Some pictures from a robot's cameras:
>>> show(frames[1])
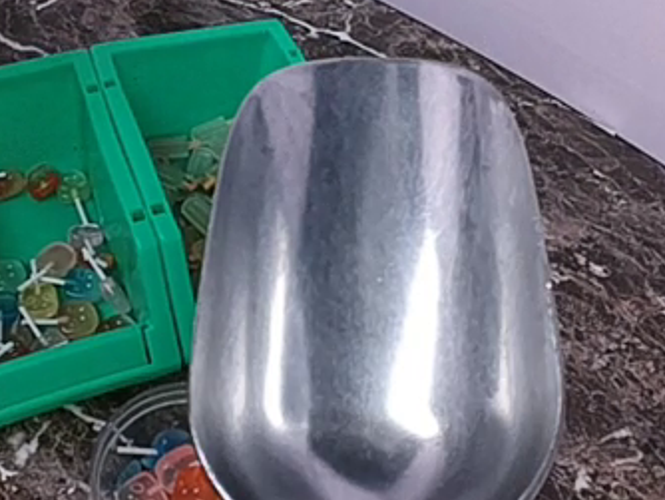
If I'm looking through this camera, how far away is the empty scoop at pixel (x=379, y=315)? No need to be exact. ~11 centimeters.
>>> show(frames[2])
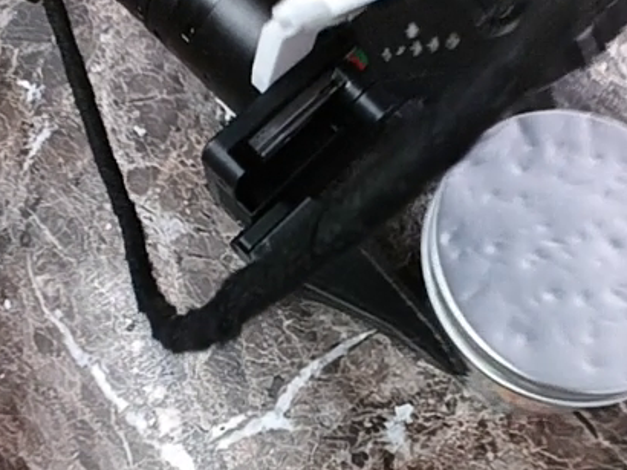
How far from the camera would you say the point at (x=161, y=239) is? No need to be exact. ~22 centimeters.
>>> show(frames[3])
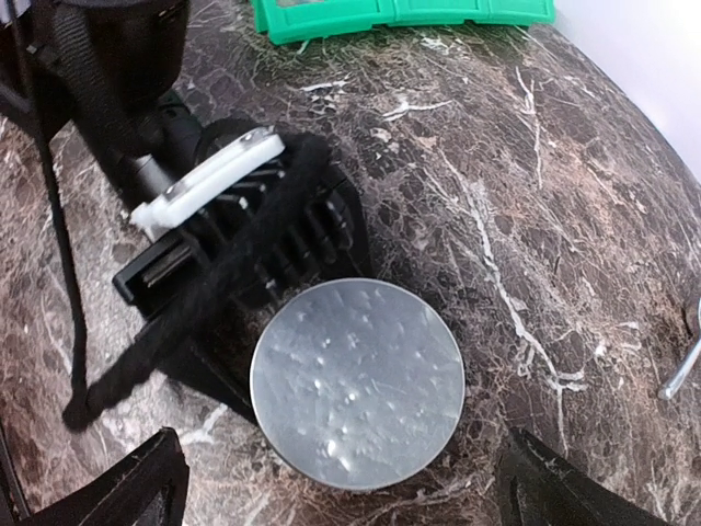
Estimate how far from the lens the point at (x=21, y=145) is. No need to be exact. ~24 centimeters.
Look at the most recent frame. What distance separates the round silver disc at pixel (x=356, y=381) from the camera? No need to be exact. ~13 centimeters.
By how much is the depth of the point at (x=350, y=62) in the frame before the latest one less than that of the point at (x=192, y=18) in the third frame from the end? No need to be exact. 44 centimeters.
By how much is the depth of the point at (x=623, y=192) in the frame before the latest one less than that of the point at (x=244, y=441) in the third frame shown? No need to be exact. 5 centimeters.
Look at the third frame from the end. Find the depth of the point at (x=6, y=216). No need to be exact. ~37 centimeters.
